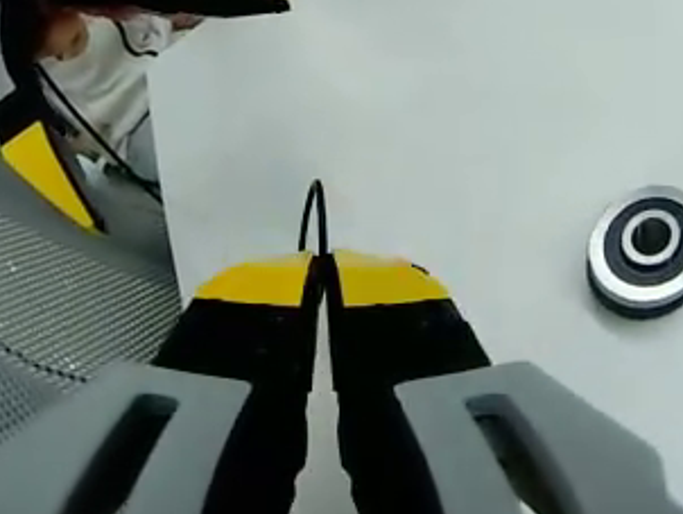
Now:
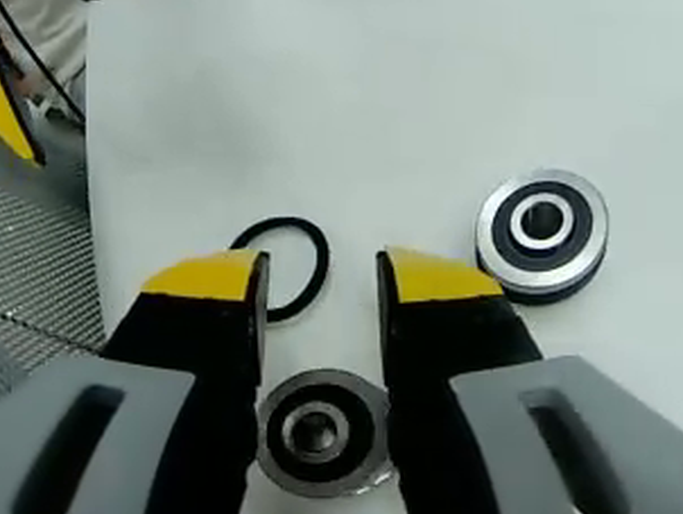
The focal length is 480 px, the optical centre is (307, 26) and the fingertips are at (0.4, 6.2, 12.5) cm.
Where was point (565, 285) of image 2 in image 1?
[670, 299]
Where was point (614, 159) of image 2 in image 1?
out of view
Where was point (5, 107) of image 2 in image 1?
[61, 178]
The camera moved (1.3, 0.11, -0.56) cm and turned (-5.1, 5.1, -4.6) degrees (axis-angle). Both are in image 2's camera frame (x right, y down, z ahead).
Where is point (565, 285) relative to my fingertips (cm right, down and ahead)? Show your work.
In image 1: (670, 299)
Lens distortion: too large to triangulate
Depth ~ 10.6 cm
Right of the camera ~ 7.2 cm
Down from the camera ~ 7.3 cm
From the fingertips = (right, down, depth) - fingertips = (7.2, 7.3, 10.6) - (0.4, 6.2, 12.5) = (6.8, 1.1, -1.9) cm
Would closing now pinch that exact spot? no
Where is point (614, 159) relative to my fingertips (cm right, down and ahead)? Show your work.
In image 1: out of view, so can't triangulate
Depth ~ 14.1 cm
Right of the camera ~ 10.9 cm
Down from the camera ~ 4.7 cm
From the fingertips = (right, down, depth) - fingertips = (10.9, 4.7, 14.1) - (0.4, 6.2, 12.5) = (10.5, -1.5, 1.6) cm
Would closing now pinch that exact spot? no
